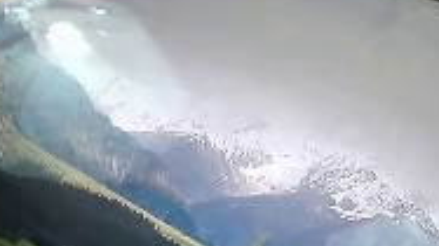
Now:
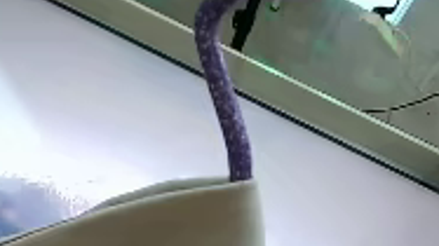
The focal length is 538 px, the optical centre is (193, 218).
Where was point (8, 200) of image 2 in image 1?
[155, 159]
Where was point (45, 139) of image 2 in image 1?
[193, 78]
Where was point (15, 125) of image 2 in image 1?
[155, 65]
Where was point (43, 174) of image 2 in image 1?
[194, 122]
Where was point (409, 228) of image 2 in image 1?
out of view
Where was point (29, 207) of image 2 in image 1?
[181, 166]
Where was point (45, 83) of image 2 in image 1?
[187, 7]
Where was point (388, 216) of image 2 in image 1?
out of view
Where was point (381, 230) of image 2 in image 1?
out of view
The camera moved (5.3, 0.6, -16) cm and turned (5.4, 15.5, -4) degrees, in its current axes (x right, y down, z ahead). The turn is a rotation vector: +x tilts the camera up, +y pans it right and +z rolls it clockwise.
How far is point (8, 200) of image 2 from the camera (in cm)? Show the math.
In image 1: (155, 159)
Lens distortion: small
With the camera's turn undone = (155, 159) rotated by (-5.4, -15.5, 4) degrees = (6, 200)
Disparity in x = 6 - 8 = -2 px, too small to triangulate
Depth ≈ 66.9 cm
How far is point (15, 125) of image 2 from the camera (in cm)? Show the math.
In image 1: (155, 65)
Lens distortion: small
With the camera's turn undone = (155, 65) rotated by (-5.4, -15.5, 4) degrees = (14, 104)
Disparity in y = 104 - 125 = -21 px
Pixels from centre = 104 - 218 = -114 px
Depth = (focal length · move down - pixels from centre · move ahead) / disparity = (538 · 0.6 - (-114) · (-16)) / (-21) = (322.8 - 1824) / (-21) = -1501.2 / (-21) = 71.5 cm
